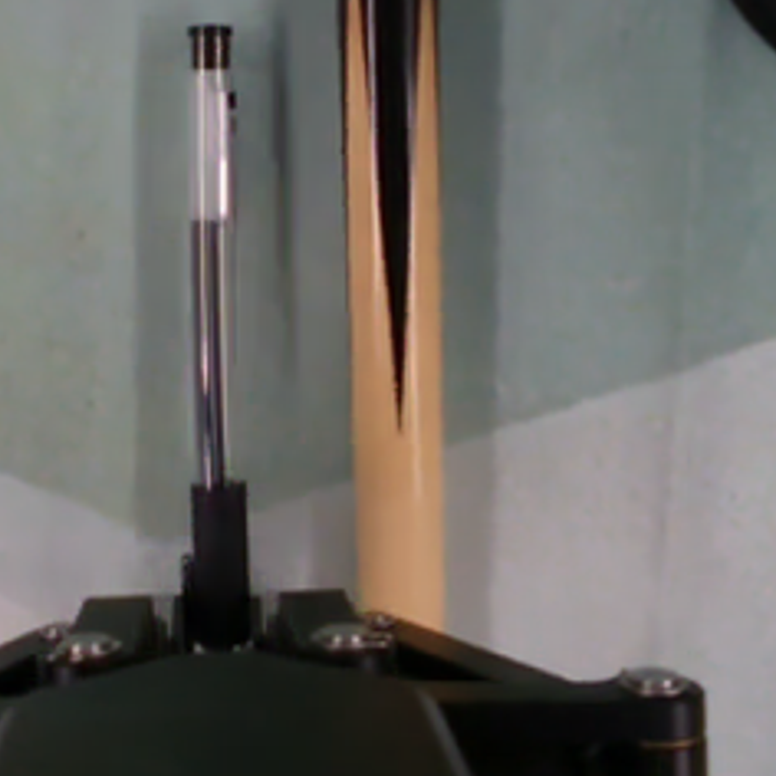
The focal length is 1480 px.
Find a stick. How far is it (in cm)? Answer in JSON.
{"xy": [392, 356], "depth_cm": 26.5}
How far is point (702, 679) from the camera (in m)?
0.285
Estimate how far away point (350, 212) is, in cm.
26.6
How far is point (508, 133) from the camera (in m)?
0.274
